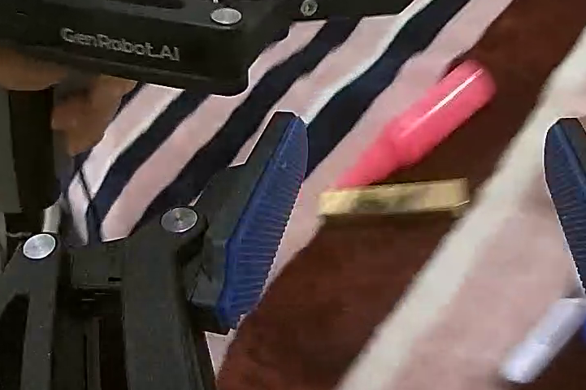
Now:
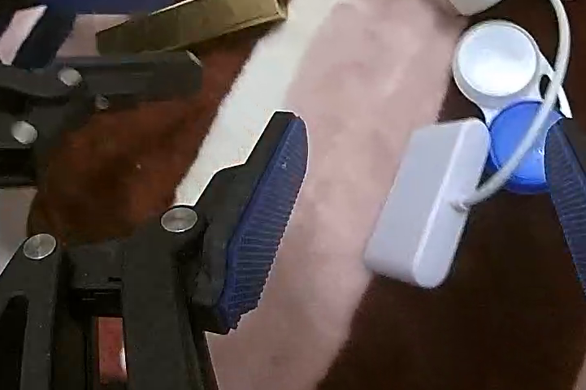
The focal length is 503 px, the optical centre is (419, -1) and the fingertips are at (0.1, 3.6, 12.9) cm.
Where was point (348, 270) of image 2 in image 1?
[490, 388]
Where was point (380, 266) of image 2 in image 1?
[513, 386]
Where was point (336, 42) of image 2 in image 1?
[502, 241]
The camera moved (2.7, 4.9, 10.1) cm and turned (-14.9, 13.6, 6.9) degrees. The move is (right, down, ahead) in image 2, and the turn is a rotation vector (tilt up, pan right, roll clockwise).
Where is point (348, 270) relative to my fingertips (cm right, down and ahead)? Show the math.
In image 1: (490, 388)
Lens distortion: too large to triangulate
Estimated depth ≈ 14.5 cm
Right of the camera ≈ -2.3 cm
Down from the camera ≈ 8.8 cm
Offset = (right, down, depth) - fingertips = (-2.3, 8.8, 14.5) - (0.1, 3.6, 12.9) = (-2.4, 5.2, 1.6) cm
Is that point where the fingertips would close? no
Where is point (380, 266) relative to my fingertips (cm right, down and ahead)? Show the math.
In image 1: (513, 386)
Lens distortion: too large to triangulate
Estimated depth ≈ 13.7 cm
Right of the camera ≈ -1.2 cm
Down from the camera ≈ 8.1 cm
Offset = (right, down, depth) - fingertips = (-1.2, 8.1, 13.7) - (0.1, 3.6, 12.9) = (-1.3, 4.5, 0.8) cm
Is that point where the fingertips would close? no
